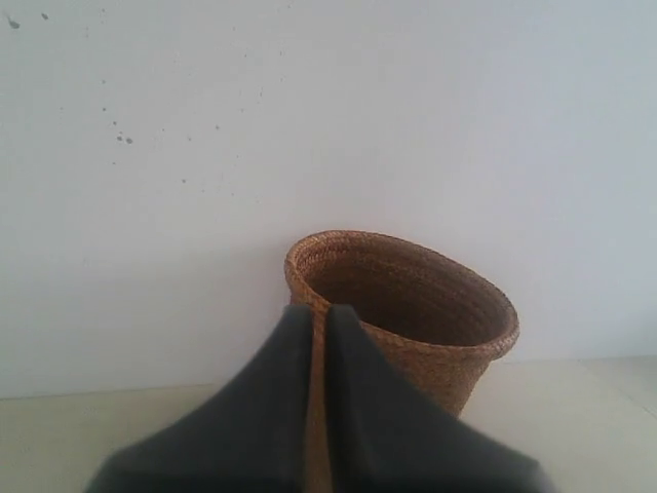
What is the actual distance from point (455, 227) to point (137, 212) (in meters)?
0.430

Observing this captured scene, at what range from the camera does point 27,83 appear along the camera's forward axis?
474 mm

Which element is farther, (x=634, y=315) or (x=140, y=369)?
(x=634, y=315)

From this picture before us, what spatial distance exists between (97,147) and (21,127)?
0.219ft

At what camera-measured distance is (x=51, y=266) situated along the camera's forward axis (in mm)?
546

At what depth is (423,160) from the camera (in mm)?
663

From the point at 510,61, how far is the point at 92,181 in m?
0.514

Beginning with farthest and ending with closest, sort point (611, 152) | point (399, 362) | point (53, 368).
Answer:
1. point (611, 152)
2. point (53, 368)
3. point (399, 362)

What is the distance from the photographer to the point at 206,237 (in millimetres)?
596

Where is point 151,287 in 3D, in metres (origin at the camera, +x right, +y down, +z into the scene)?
(-0.206, 0.075, 0.597)

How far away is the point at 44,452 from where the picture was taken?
21.32 inches

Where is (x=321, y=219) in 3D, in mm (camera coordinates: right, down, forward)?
(-6, -6, 645)

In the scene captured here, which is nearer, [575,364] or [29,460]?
[29,460]

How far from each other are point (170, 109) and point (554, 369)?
77.7 centimetres

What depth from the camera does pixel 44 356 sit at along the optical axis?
1.916 ft

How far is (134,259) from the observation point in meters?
0.576

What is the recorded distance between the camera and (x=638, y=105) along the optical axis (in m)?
0.750

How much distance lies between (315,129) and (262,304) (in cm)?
23.8

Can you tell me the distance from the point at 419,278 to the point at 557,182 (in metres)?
0.267

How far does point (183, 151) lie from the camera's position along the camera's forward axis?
0.546 m

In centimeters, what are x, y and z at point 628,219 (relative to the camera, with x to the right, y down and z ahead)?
(50.3, -0.7, 85.0)

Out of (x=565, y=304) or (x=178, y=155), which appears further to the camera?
(x=565, y=304)

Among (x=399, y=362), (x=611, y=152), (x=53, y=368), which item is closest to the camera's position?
(x=399, y=362)
